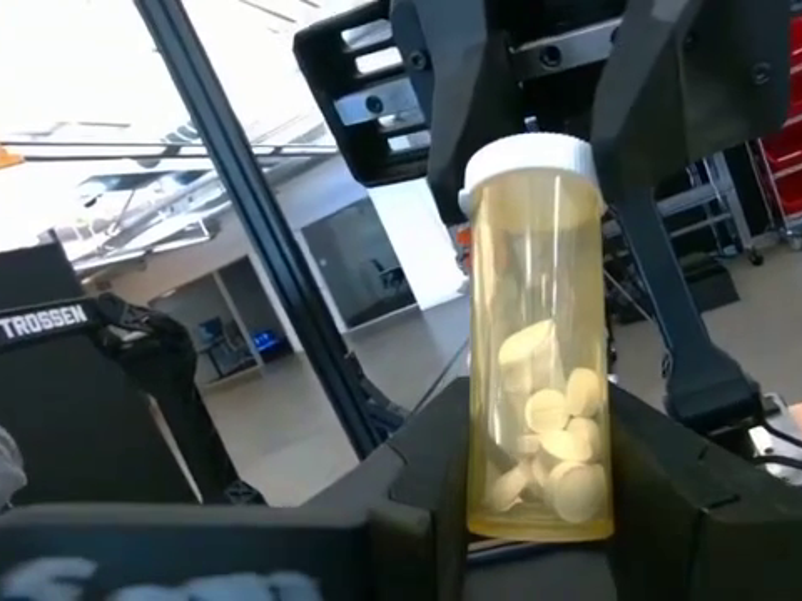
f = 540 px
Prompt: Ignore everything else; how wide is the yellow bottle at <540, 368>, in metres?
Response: 0.024 m

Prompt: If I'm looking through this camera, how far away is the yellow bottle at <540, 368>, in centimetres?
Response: 8.9 cm

